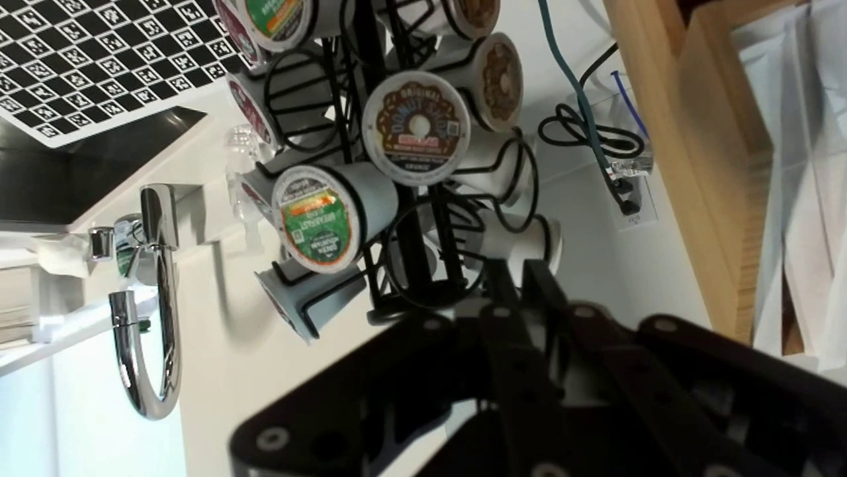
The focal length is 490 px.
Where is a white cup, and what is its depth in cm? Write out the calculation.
Pixel: (295, 290)
Edges: (287, 260), (338, 311)
Size in pixels = √((338 - 287)² + (311 - 260)²) = 72 px
Real size ≈ 3.6 cm
Distance = focal length · real size / size in pixels = 490 · 3.6 / 72 = 24.5 cm
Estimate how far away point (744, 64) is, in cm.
16.0
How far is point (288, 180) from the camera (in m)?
0.188
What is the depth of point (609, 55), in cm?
70.5
